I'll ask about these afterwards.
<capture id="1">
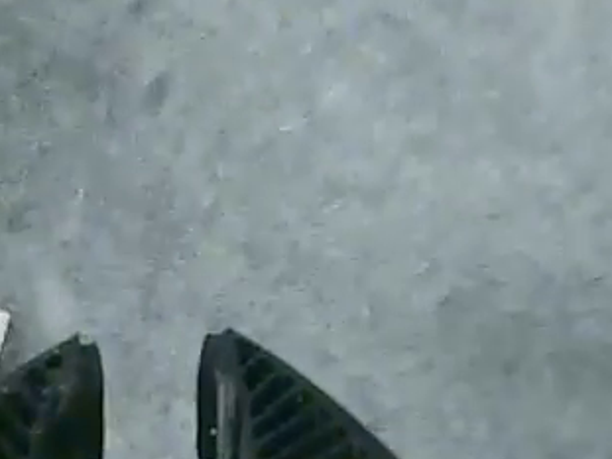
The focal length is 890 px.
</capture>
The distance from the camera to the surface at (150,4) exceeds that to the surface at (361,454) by 0.139 m.
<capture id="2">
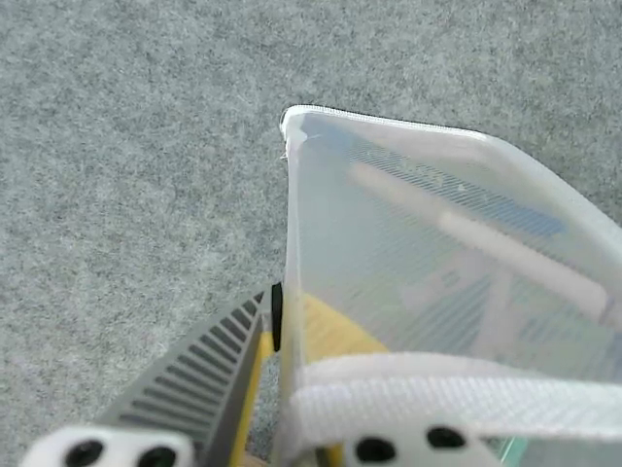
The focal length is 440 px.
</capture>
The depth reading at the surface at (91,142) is 0.247 m.
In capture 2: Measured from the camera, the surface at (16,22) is 0.236 m away.
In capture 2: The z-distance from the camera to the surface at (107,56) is 0.243 m.
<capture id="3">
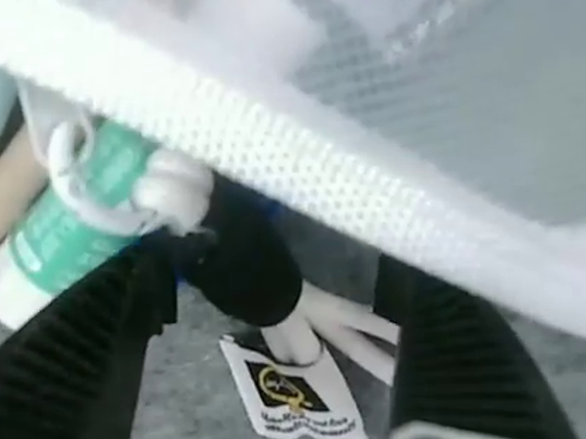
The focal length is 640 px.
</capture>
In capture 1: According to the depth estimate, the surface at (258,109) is 0.250 m from the camera.
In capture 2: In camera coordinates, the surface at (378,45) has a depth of 0.259 m.
